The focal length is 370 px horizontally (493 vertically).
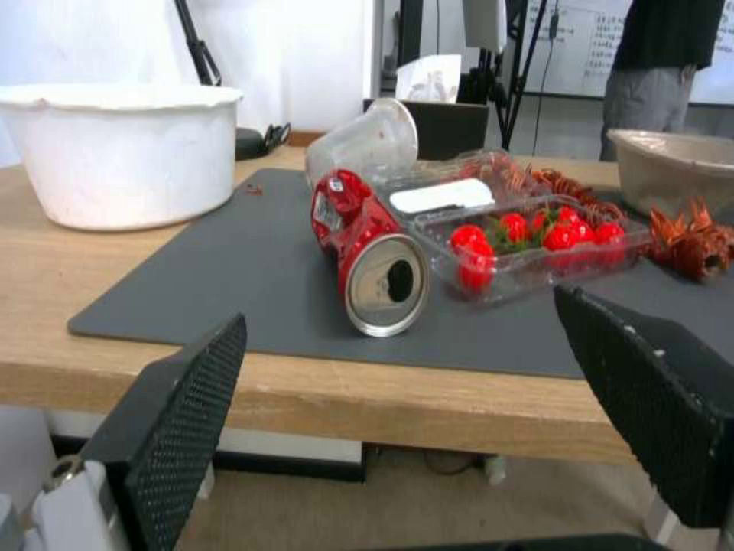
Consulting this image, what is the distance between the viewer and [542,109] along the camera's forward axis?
8.915ft

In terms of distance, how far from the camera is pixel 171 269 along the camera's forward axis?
0.30 m

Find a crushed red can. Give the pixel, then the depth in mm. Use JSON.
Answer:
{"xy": [371, 252], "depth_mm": 216}

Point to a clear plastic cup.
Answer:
(366,141)

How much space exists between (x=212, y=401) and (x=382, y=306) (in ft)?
0.49

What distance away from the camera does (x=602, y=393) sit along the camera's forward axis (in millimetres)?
98

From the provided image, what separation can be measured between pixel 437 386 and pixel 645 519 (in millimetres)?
1243

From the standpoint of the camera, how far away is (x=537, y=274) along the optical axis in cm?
28.3

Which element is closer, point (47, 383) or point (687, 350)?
point (687, 350)

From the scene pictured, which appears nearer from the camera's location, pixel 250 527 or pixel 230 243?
pixel 230 243

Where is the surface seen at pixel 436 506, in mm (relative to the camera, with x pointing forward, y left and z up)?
(1078, -201, -489)

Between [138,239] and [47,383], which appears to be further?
[138,239]

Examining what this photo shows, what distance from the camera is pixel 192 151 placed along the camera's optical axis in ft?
1.19

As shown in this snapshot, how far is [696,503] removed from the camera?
0.07 meters

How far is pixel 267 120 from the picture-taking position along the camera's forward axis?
80.4 cm

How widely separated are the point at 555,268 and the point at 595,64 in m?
2.76

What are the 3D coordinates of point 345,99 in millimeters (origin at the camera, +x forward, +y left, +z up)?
(752, 43, 273)

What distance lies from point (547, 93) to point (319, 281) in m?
2.75

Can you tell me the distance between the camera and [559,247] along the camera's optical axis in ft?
1.02

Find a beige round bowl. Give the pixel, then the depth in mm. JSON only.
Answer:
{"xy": [673, 170], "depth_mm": 423}
